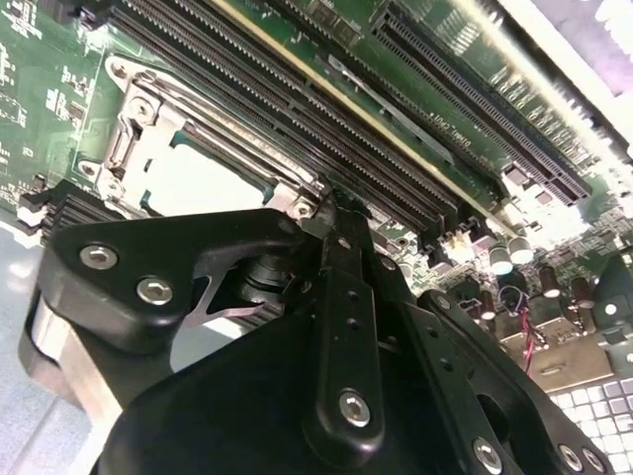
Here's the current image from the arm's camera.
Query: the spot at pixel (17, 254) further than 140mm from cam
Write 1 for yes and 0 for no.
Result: 1
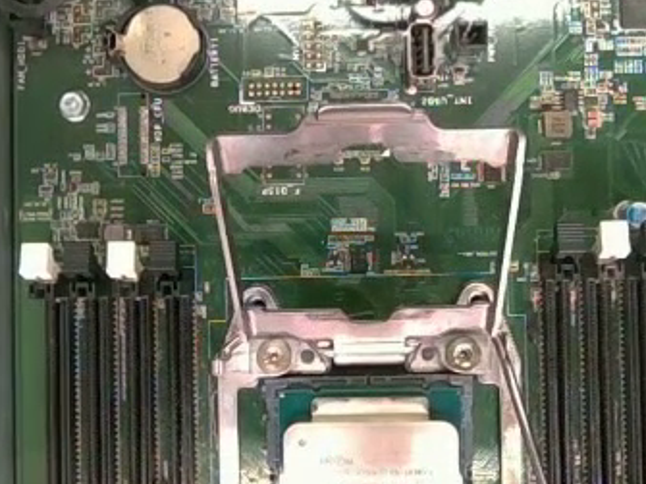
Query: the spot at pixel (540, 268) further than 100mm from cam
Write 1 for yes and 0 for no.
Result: 1
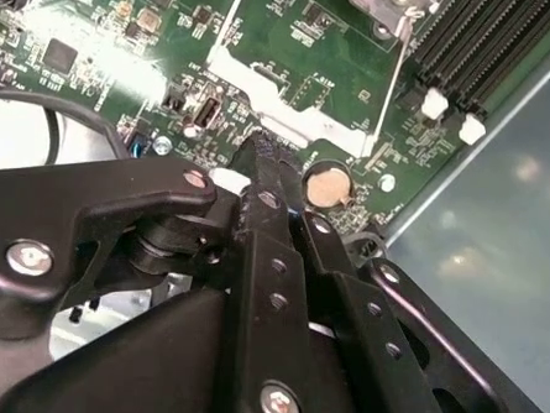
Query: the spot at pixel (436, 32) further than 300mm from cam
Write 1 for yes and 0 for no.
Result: 0
